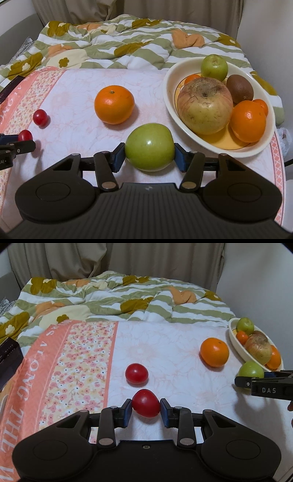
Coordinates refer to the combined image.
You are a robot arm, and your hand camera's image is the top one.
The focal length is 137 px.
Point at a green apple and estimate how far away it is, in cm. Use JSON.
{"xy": [149, 146], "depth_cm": 11.6}
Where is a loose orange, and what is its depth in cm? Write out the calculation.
Location: (114, 103)
Endpoints: (105, 123), (122, 86)
Size in the image = √((122 - 105)² + (123 - 86)²) = 41 px
Physical size ≈ 5.5 cm
Distance from the camera = focal length × physical size / size in the image = 137 × 5.5 / 41 = 18.4 cm
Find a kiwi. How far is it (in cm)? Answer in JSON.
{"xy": [240, 88], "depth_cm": 18.2}
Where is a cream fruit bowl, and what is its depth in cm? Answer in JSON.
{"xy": [170, 102], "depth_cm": 17.4}
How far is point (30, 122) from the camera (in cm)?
20.3
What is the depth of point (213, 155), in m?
0.161
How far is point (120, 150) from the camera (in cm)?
11.9
